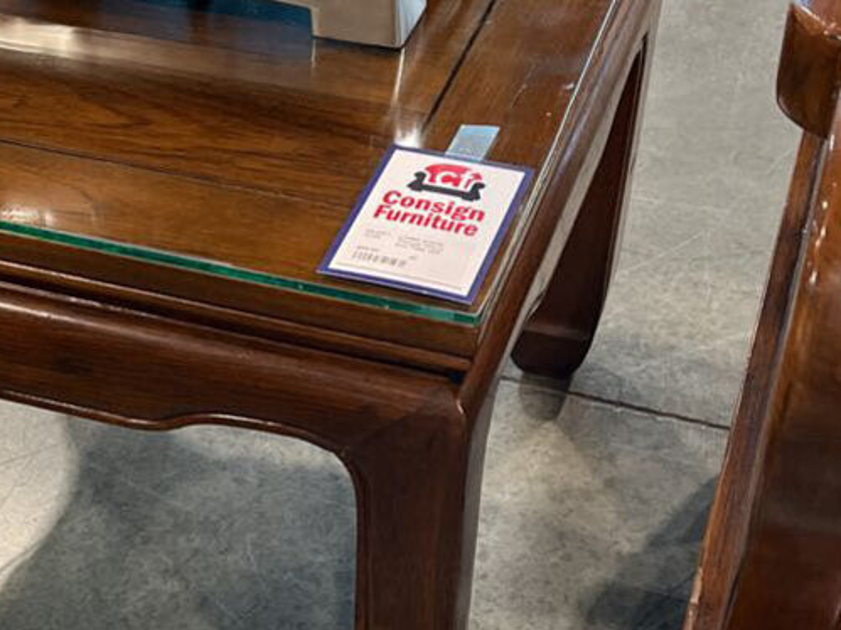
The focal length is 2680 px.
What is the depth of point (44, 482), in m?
2.090
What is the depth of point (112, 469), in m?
2.101
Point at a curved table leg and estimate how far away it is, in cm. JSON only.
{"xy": [410, 590], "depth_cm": 162.8}
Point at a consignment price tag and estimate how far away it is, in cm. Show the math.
Location: (428, 223)
Edge pixels: (322, 270), (530, 176)
Size in the image = sqrt((530 - 322)**2 + (270 - 176)**2) = 228 px
Real size ~ 12.9 cm
Distance = focal length * real size / size in the image = 2680 * 12.9 / 228 = 151.6 cm
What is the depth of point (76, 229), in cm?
153.8
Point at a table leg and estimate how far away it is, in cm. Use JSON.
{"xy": [592, 231], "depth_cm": 203.3}
